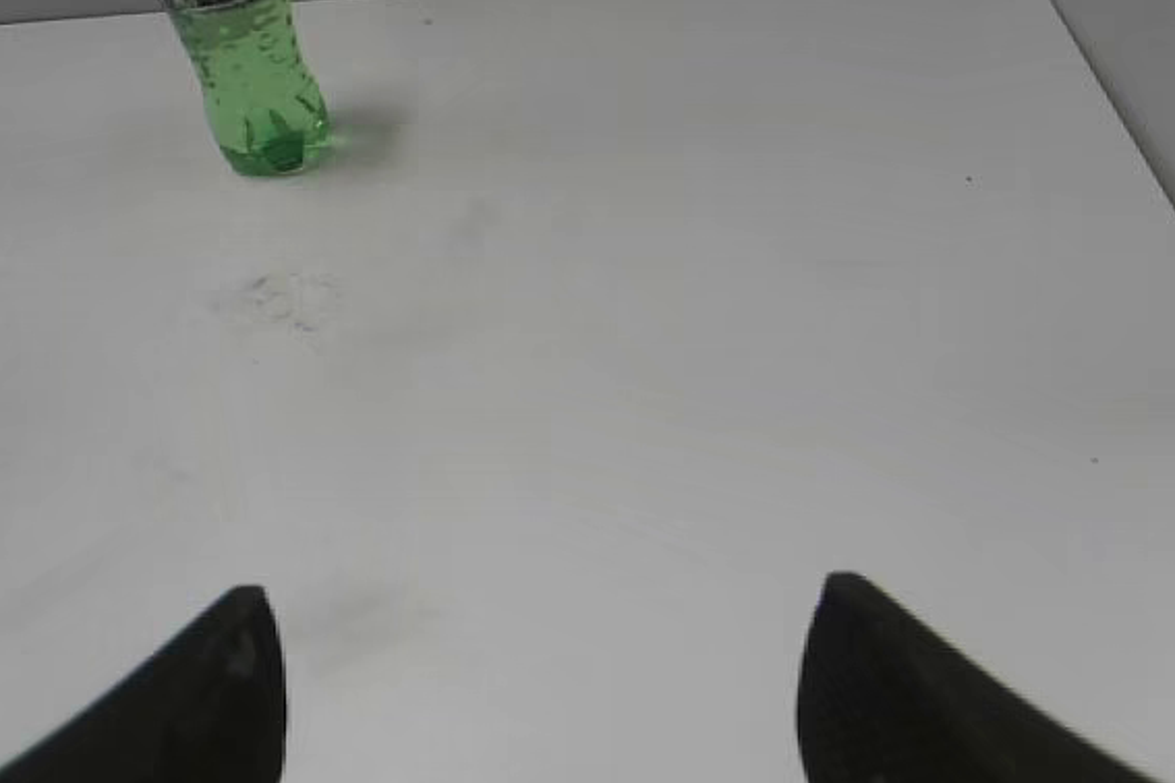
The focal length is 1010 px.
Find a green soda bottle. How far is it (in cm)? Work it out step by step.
Position in the image: (268, 117)
Edge pixels: (203, 90), (302, 58)
Size in the image = √((302 - 203)² + (90 - 58)²) = 104 px
True size ≈ 5.1 cm
Depth = focal length × true size / size in the image = 1010 × 5.1 / 104 = 49.5 cm
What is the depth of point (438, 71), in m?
0.582
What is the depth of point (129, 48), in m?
0.614
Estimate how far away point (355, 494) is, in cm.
41.5
